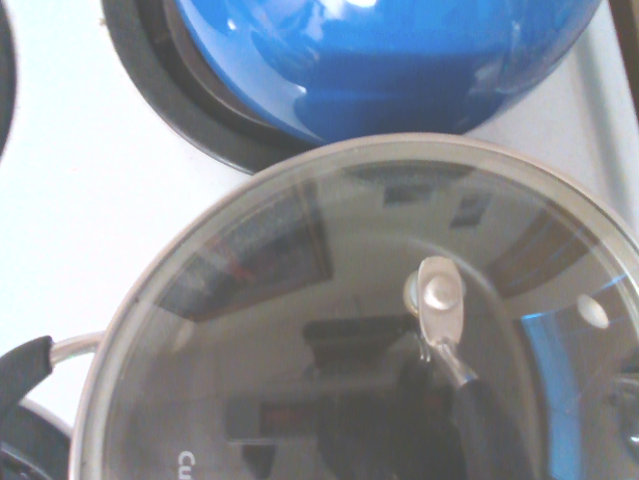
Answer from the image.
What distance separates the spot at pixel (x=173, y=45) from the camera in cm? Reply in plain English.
In camera coordinates, the spot at pixel (x=173, y=45) has a depth of 26.1 cm.
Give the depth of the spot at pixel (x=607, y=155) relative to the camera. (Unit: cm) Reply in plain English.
The camera sees the spot at pixel (x=607, y=155) at a depth of 28.5 cm.
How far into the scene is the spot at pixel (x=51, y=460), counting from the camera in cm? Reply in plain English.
The distance from the camera to the spot at pixel (x=51, y=460) is 24.9 cm.
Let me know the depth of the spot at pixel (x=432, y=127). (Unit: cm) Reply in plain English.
Seen from the camera, the spot at pixel (x=432, y=127) lies at a depth of 21.2 cm.
